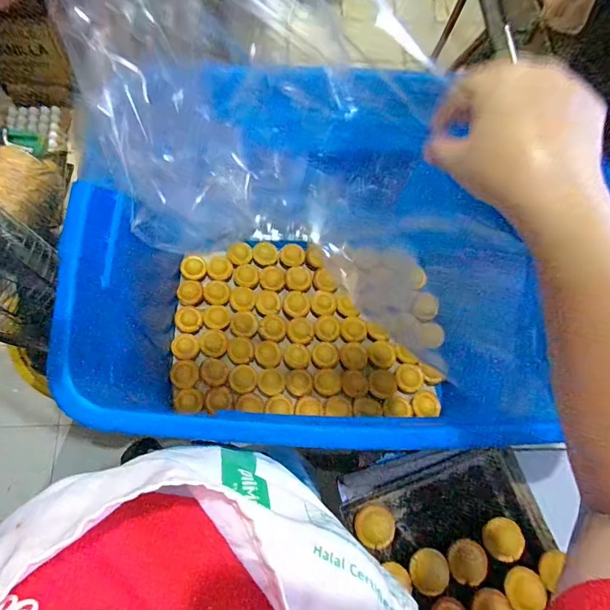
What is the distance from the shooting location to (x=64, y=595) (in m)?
0.181

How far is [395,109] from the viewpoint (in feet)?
2.835

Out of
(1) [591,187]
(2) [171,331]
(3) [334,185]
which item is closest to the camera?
(1) [591,187]

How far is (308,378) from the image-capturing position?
0.879 m

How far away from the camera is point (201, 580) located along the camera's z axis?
0.211m

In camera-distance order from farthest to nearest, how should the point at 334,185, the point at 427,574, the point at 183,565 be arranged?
the point at 334,185
the point at 427,574
the point at 183,565

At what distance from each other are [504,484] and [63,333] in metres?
0.729

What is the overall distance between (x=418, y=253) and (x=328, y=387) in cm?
37.8

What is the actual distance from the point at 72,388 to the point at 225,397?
43.3 cm

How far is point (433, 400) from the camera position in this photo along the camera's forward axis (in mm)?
895

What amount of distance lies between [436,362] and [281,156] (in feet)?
1.908

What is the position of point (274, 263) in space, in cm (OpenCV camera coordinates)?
(-8.1, -10.3, 97.5)

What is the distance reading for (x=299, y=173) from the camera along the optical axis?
90.7 centimetres

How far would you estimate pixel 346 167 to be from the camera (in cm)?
92.6

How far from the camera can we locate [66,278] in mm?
448

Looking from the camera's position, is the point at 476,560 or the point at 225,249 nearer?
the point at 476,560

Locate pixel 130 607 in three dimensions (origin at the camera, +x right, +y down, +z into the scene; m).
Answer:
(-0.093, 0.160, 0.191)

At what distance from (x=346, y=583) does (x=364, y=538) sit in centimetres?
44.3

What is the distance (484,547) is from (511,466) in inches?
5.55

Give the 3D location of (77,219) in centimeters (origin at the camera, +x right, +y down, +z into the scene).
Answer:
(-29.3, -11.0, 47.7)

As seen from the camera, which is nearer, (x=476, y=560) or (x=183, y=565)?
(x=183, y=565)

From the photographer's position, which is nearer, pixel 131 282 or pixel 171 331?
pixel 131 282

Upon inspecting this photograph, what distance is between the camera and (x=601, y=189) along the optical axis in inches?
11.04
